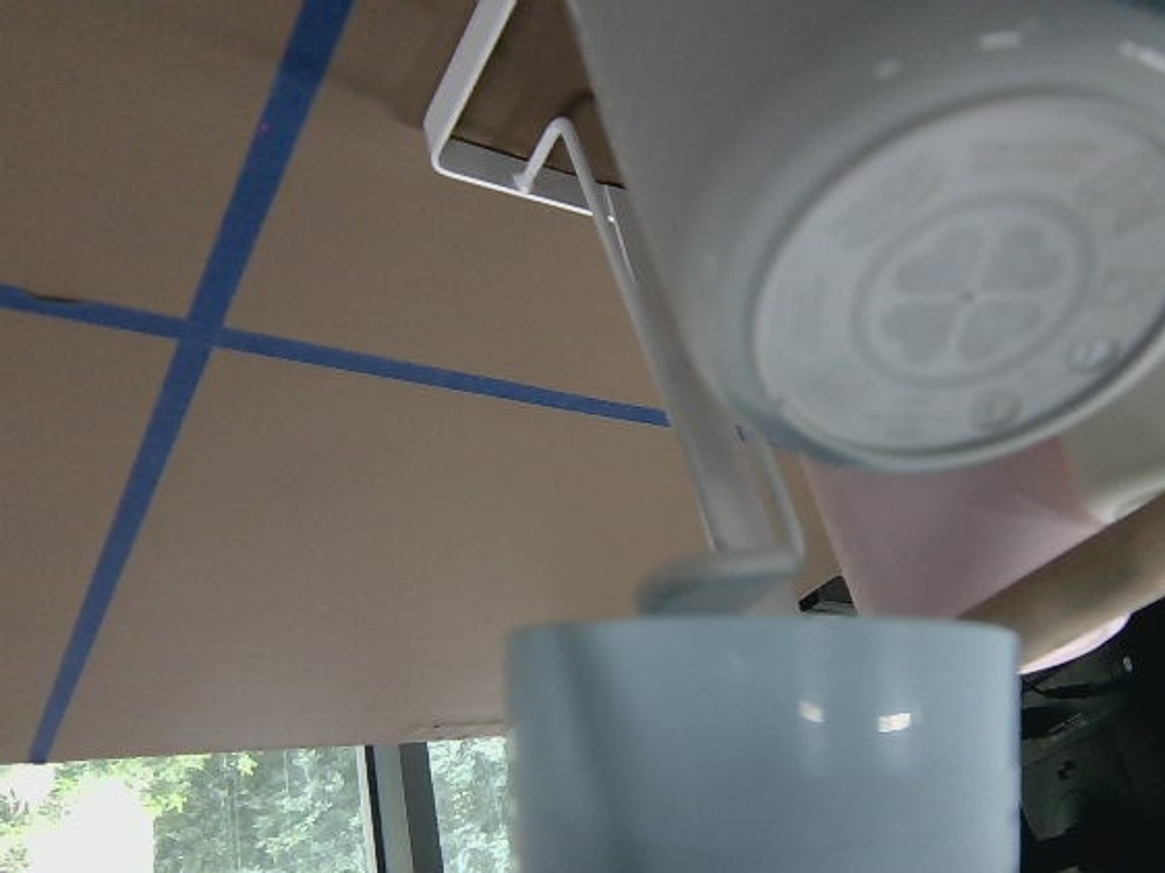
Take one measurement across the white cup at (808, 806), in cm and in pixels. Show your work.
Actual span ≈ 6.3 cm
Endpoints: (513, 806), (1018, 806)
Span in pixels = 1018 − 513 = 505 px
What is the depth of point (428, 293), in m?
0.30
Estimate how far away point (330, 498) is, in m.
0.39
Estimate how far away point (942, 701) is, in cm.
10.7
